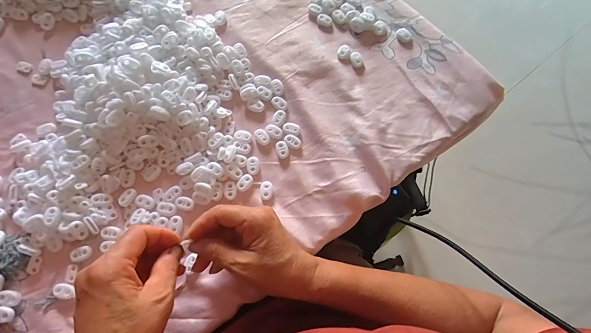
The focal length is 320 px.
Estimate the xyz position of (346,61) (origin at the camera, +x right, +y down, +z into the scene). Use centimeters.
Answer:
(7.0, -14.4, 43.8)

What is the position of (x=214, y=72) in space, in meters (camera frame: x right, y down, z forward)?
(-0.105, -0.123, 0.425)

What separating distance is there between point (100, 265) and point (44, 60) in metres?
0.333

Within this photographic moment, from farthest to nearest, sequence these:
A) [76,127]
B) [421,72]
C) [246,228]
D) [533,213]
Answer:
1. [533,213]
2. [421,72]
3. [76,127]
4. [246,228]

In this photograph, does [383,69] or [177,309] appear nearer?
[177,309]

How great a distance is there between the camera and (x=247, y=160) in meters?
0.392

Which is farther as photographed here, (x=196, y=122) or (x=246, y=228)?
(x=196, y=122)

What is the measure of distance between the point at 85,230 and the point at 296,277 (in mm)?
248

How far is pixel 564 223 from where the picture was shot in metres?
0.545

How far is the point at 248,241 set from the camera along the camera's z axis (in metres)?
0.307

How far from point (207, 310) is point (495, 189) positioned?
0.567 m

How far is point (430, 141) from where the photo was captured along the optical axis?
40.1 centimetres

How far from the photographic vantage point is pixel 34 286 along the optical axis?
0.355m

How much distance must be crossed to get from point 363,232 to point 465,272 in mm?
360

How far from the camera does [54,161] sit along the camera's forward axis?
37.6 centimetres

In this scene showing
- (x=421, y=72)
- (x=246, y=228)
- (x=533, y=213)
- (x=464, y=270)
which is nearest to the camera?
(x=246, y=228)

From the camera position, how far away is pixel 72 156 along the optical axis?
37.8 cm

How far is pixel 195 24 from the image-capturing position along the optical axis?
43.6 centimetres

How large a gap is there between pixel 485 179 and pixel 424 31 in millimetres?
336

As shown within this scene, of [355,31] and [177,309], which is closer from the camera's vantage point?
[177,309]

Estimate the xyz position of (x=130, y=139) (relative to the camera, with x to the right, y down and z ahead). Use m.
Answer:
(-0.196, -0.032, 0.387)

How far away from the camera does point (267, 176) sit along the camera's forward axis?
39.2 cm

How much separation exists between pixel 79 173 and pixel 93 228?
6.6cm
